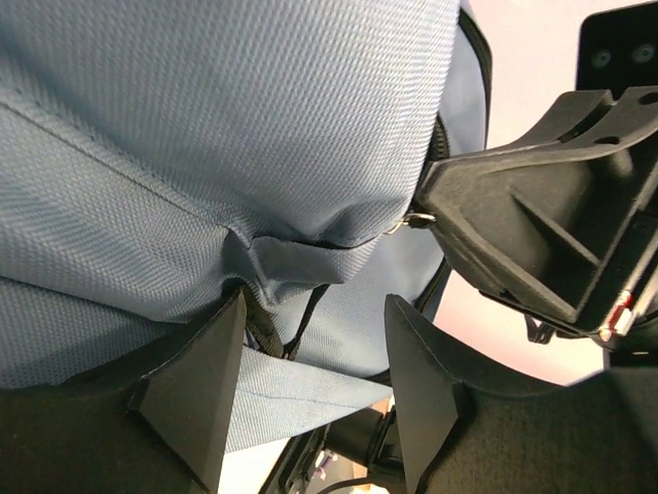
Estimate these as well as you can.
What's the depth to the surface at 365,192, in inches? 4.0 in
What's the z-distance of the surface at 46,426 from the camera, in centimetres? 4.9 cm
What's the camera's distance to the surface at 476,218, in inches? 4.9 in
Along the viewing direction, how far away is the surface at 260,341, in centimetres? 15.8 cm
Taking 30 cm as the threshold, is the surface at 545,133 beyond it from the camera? no
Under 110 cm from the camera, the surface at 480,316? yes
